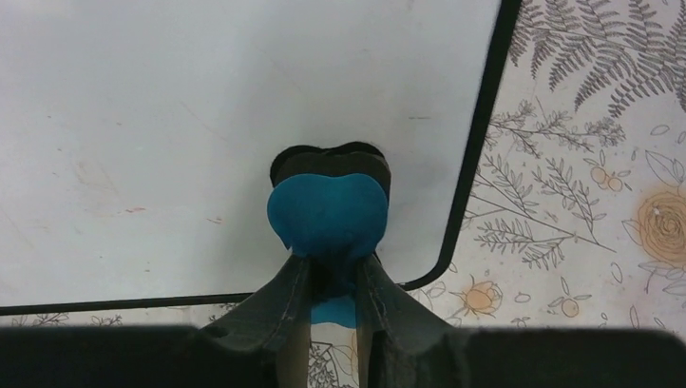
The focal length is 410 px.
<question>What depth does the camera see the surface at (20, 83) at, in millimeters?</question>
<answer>about 123 millimeters</answer>
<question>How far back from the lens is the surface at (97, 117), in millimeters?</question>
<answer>about 133 millimeters</answer>
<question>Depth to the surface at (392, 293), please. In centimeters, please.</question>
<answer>about 9.8 centimeters</answer>
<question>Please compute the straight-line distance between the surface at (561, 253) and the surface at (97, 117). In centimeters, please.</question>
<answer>about 22.2 centimeters</answer>
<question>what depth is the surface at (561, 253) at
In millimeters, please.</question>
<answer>about 220 millimeters</answer>
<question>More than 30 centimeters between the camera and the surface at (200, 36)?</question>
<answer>nope</answer>
